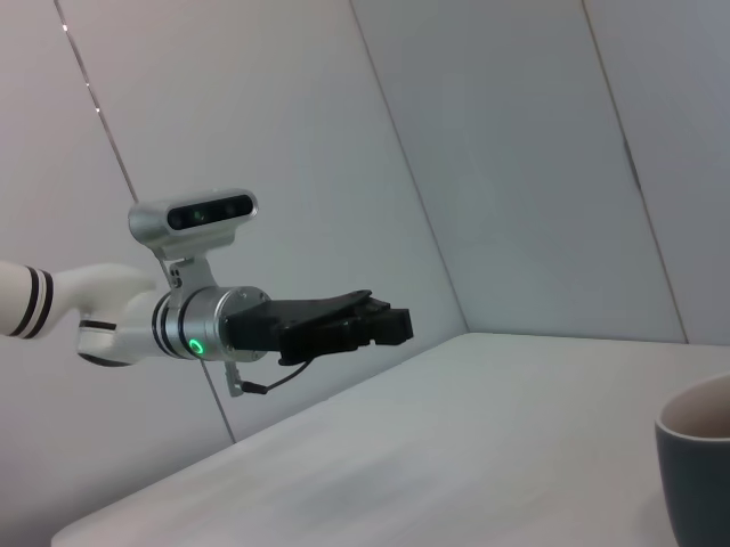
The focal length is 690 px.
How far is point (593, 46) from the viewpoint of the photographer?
25.33 inches

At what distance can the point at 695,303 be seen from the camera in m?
0.65

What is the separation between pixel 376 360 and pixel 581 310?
1.000 feet

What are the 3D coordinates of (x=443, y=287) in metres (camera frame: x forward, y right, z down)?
(1.021, 0.104, 0.019)

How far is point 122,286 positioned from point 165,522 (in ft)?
0.81

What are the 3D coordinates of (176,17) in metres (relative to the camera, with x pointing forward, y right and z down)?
(0.872, -0.246, -0.323)

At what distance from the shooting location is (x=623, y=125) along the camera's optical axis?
649 mm

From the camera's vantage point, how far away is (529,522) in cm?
46.3

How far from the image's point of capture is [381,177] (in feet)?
3.23

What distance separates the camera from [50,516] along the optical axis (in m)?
0.80

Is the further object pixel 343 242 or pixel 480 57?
pixel 343 242

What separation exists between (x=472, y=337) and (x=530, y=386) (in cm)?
27.7

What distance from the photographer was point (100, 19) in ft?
2.74

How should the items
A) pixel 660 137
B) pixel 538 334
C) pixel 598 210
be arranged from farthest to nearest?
pixel 538 334 → pixel 598 210 → pixel 660 137

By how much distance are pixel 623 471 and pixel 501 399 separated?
0.22 metres

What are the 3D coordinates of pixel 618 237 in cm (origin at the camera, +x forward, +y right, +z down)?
(70.5, 25.0, -3.8)

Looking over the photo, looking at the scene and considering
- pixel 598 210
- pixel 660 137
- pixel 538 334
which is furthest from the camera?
pixel 538 334

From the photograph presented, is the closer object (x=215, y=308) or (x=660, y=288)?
(x=215, y=308)

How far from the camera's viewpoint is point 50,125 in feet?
2.66

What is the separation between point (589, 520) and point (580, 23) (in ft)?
1.46

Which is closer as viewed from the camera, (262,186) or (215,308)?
(215,308)

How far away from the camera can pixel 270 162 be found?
91.8cm

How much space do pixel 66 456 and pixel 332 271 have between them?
395 mm
